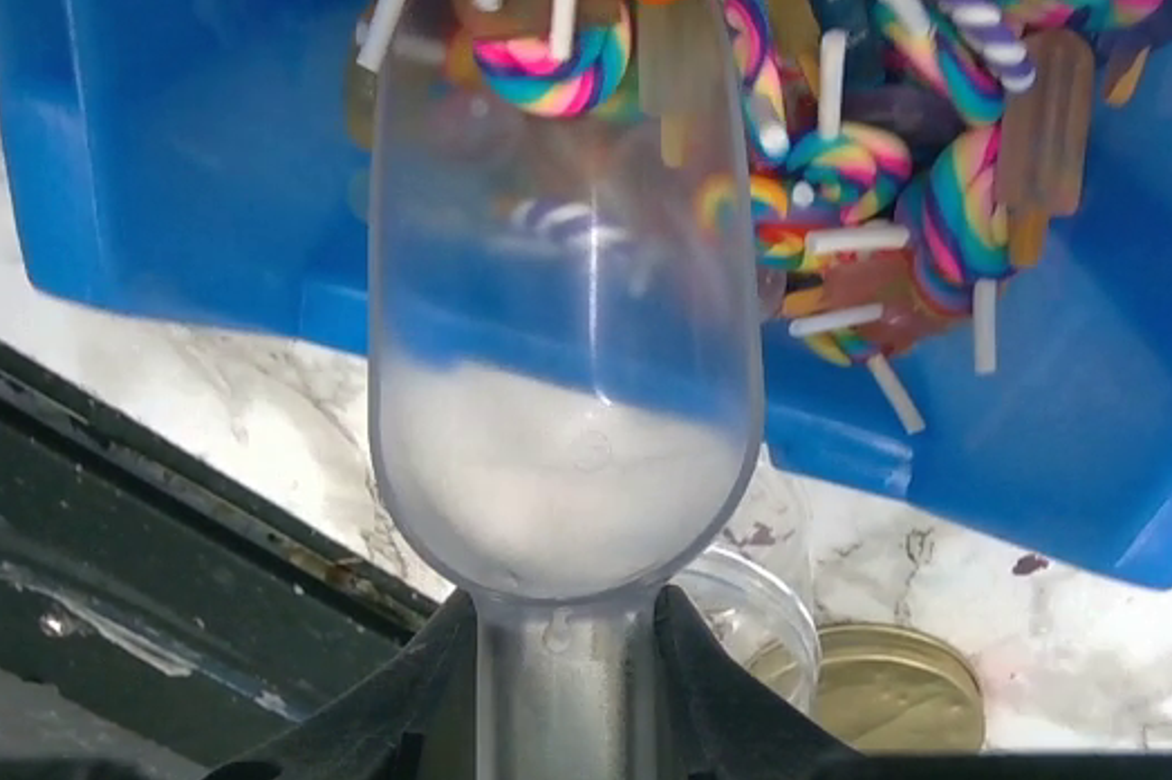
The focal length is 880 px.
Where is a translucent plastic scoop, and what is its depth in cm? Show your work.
Location: (565, 290)
Edges: (386, 498), (736, 498)
Apparent size = 736 - 386 = 350 px
True size ~ 5.0 cm
Distance = focal length * true size / apparent size = 880 * 5.0 / 350 = 12.6 cm
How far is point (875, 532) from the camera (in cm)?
25.6
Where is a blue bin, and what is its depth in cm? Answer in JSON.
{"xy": [1123, 491], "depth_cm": 11.0}
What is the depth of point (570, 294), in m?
0.127
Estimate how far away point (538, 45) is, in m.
0.132
